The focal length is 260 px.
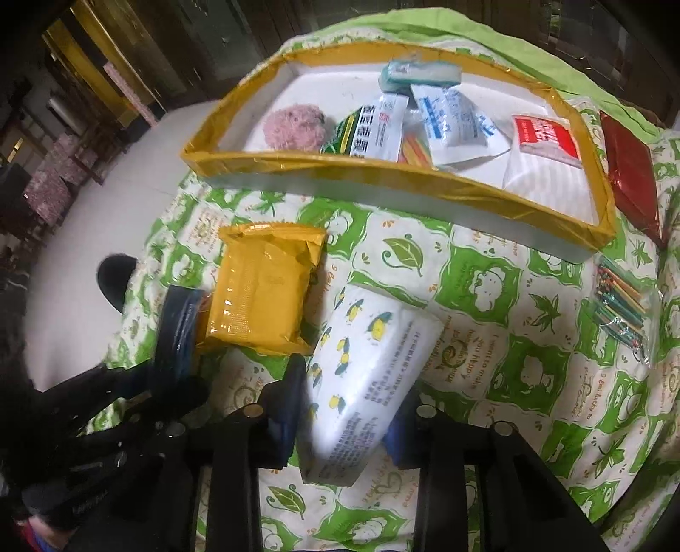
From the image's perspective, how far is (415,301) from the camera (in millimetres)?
131

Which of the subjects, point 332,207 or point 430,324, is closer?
point 430,324

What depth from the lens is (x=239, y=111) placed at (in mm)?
190

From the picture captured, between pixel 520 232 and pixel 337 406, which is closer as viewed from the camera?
pixel 337 406

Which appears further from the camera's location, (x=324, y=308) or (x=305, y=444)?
(x=324, y=308)

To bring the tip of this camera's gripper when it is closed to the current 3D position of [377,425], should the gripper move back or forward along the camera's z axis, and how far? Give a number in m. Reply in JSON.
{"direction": "back", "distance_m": 0.052}

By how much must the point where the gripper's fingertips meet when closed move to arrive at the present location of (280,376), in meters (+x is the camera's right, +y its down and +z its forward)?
(-0.032, 0.009, 0.007)

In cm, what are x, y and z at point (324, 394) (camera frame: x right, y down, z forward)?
(-0.4, 3.5, 8.6)

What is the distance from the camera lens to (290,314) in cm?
12.1

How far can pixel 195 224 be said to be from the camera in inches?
7.23

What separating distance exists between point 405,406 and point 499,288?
0.09m

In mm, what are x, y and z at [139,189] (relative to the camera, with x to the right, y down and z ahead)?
(-1207, -640, 1166)

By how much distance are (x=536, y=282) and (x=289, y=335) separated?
141 millimetres

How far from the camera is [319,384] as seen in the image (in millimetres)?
91

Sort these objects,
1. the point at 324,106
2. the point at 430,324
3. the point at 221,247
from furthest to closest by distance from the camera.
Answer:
the point at 324,106
the point at 221,247
the point at 430,324

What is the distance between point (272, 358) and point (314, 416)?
6.2 cm

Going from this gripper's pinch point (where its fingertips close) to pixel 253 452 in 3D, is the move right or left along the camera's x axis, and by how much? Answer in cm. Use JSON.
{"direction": "left", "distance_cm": 2.6}

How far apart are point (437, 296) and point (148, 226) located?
1.32m

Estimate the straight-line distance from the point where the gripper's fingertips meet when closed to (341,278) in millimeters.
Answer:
47

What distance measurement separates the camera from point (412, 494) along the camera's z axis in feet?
0.34

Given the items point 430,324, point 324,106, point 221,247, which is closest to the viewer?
point 430,324

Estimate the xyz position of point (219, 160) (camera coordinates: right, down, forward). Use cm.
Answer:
(-7.4, -8.5, 13.9)

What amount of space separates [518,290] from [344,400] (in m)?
0.12

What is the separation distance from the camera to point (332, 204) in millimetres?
159

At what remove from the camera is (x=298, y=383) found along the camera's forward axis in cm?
9.8

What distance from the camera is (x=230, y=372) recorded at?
0.464 ft

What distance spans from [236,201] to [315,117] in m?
0.09
